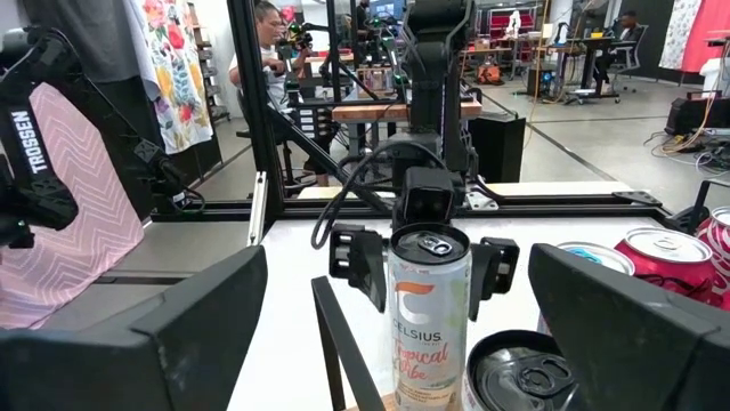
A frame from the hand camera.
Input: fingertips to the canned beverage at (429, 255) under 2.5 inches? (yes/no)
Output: No.
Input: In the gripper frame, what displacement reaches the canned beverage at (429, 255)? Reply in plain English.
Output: The hand-frame displacement from the fingertips to the canned beverage at (429, 255) is 1.3 inches to the right, 2.3 inches down and 4.7 inches forward.
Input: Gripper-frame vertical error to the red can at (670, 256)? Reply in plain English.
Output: For the arm to point straight at the red can at (670, 256), its up/down shift in gripper coordinates is 3.0 inches down.
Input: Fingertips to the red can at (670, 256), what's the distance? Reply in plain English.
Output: Distance from the claw tips to the red can at (670, 256) is estimated at 10.8 inches.
